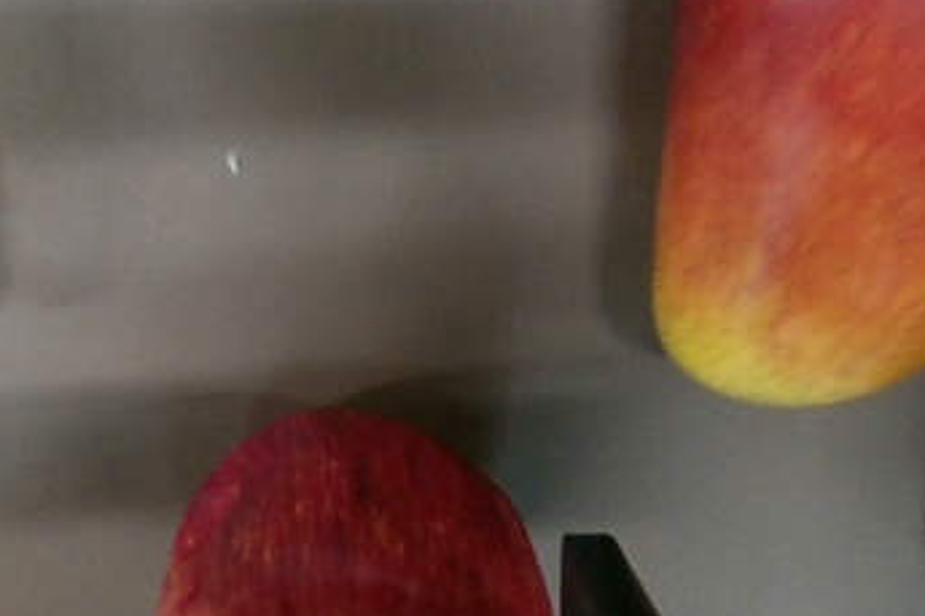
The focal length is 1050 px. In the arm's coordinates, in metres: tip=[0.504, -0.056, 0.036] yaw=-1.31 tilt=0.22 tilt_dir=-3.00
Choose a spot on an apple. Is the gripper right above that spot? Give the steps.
Apple: at (350, 609)
Where the gripper would land: (260, 561)
Gap right in the image ≈ 0.014 m
Gap up in the image ≈ -0.002 m
Image right, in the arm's axes = (cos(yaw), sin(yaw)) = (cos(-1.31), sin(-1.31)) = (0.258, -0.966)
Image up, in the arm's axes = (-sin(yaw), cos(yaw)) = (0.966, 0.258)
Move = gap right × image right + gap up × image up = 0.014 × (0.258, -0.966) + (-0.002) × (0.966, 0.258) = (0.002, -0.014) m
New position = tip + move = (0.504, -0.056) + (0.002, -0.014) = (0.506, -0.070) m
Length of the move = √(0.002² + (-0.014)²) = 0.014 m
Lined up (within 0.02 m)? 0.014 < 0.02, so yes
